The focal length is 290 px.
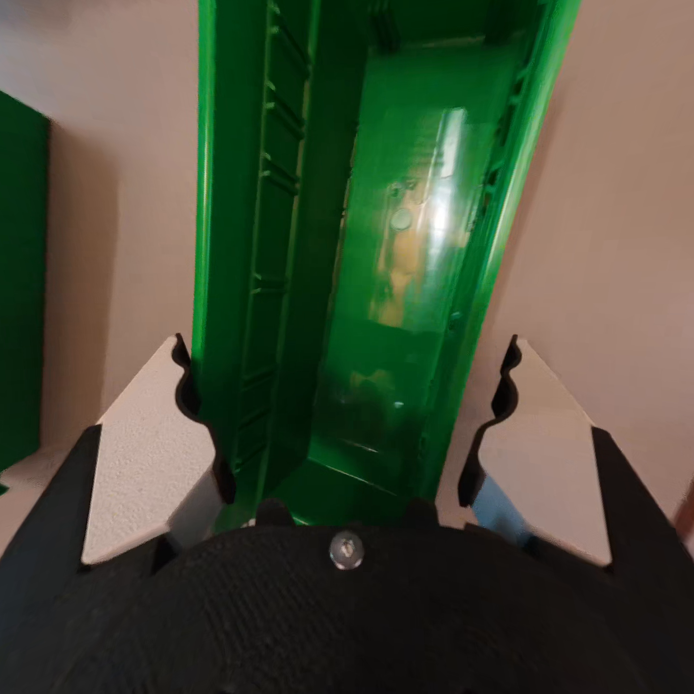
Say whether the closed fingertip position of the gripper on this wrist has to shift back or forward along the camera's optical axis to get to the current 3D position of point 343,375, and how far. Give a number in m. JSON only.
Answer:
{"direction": "forward", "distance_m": 0.042}

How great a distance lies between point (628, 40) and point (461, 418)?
0.22m

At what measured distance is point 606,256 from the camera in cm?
17.0

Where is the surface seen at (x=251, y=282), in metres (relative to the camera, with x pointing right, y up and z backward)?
(-0.041, 0.028, -0.125)

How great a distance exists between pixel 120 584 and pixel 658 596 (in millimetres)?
89

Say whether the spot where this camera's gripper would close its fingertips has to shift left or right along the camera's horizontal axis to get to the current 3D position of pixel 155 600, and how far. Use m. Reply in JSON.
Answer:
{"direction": "left", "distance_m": 0.029}

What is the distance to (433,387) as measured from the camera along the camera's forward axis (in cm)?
16.8

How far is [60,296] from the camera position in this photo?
223 millimetres

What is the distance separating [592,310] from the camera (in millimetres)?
177

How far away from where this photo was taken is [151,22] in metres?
0.17

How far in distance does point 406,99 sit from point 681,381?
23.3cm

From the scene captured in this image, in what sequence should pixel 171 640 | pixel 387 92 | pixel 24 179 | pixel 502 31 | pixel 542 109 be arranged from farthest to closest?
pixel 24 179 > pixel 387 92 > pixel 502 31 > pixel 542 109 > pixel 171 640

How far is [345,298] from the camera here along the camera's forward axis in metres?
0.18

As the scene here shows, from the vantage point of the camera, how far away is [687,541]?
0.21 metres

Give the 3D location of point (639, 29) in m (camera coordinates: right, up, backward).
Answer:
(0.145, 0.158, -0.145)

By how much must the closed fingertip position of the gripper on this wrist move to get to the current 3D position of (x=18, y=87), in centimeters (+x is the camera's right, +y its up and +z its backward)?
(-21.7, 15.7, -4.0)

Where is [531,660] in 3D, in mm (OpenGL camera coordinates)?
(25, -42, -39)

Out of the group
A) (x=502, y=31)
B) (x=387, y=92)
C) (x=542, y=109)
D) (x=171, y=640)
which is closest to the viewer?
(x=171, y=640)

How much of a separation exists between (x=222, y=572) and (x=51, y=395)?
0.30m

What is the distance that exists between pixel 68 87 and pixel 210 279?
0.688 ft

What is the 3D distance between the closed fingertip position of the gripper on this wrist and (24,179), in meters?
0.23

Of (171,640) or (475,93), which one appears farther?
(475,93)

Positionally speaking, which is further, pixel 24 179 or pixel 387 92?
pixel 24 179

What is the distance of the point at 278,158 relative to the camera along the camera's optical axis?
123 mm

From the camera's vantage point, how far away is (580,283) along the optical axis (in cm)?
17.5

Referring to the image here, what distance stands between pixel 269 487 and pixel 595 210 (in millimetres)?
252
